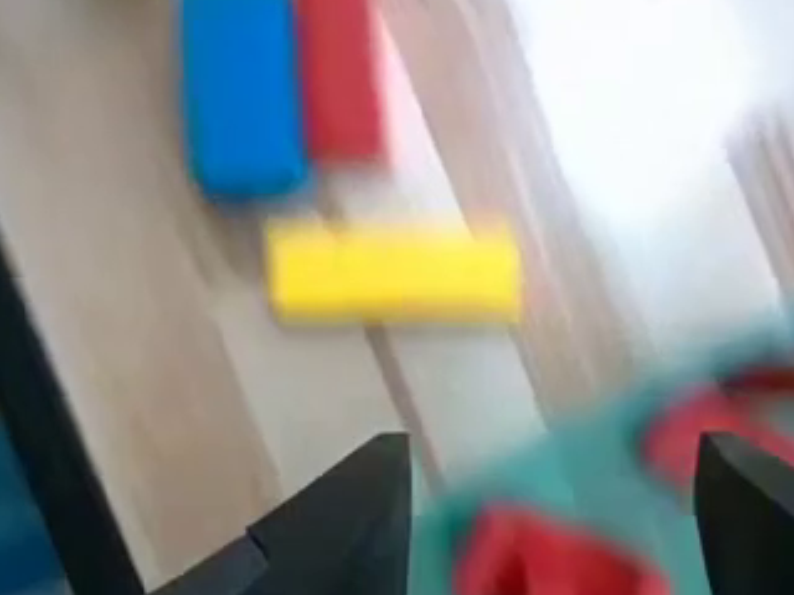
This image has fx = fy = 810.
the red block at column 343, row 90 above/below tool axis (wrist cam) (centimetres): 3.9 up
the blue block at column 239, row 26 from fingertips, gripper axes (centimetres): 7.8 to the left / 5.7 up / 15.0 forward
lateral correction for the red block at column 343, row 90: left
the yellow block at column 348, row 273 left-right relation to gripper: left
